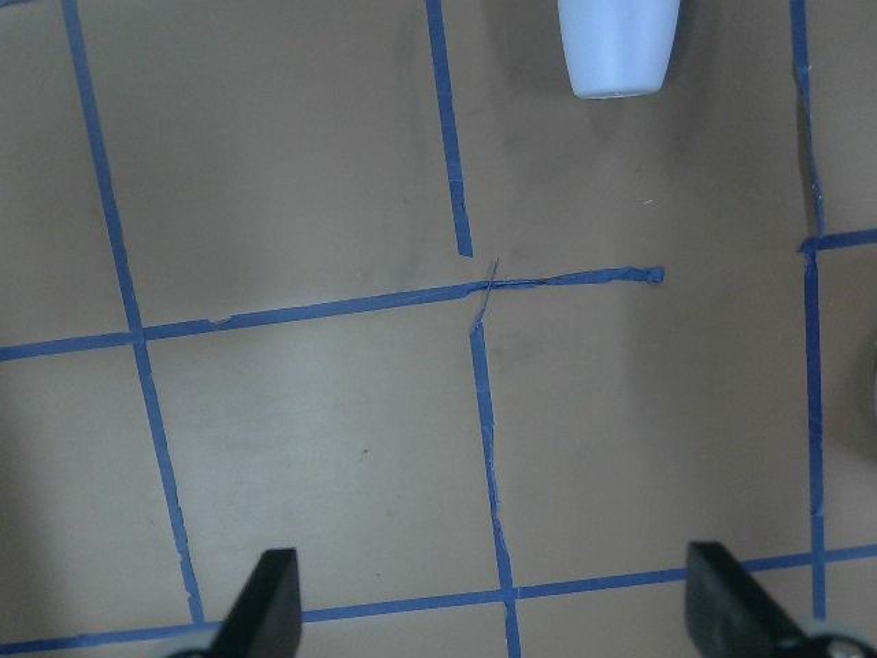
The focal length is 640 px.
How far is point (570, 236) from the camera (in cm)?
44.1
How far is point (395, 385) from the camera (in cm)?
46.2
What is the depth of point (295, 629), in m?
0.14
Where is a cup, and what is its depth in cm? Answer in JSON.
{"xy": [620, 43], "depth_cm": 35.9}
